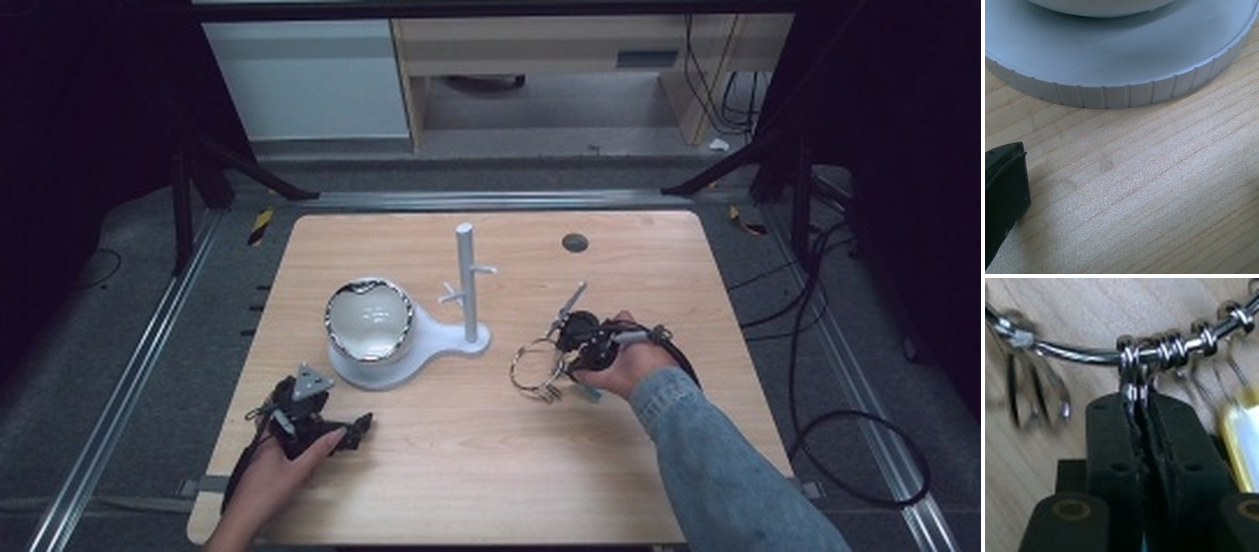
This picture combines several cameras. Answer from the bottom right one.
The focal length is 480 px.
<question>In this picture, how far from the camera is the surface at [1229, 542]?</question>
<answer>approximately 2.8 in</answer>
<question>The surface at [1124, 469] vs the surface at [1043, 458], which is nearer the lens?</question>
<answer>the surface at [1124, 469]</answer>
<question>Is the surface at [1104, 423] further back in the scene than the surface at [1255, 513]? Answer yes or no.</question>
<answer>yes</answer>
<question>Of the surface at [1185, 524] and the surface at [1231, 452], which has the smaller depth?</question>
<answer>the surface at [1185, 524]</answer>
<question>Could you work out the distance between the surface at [1229, 542] and the surface at [1255, 513]?</question>
<answer>approximately 0.3 in</answer>
<question>I want to know how far the surface at [1043, 458] is from the surface at [1124, 469].</question>
<answer>approximately 2.4 in</answer>
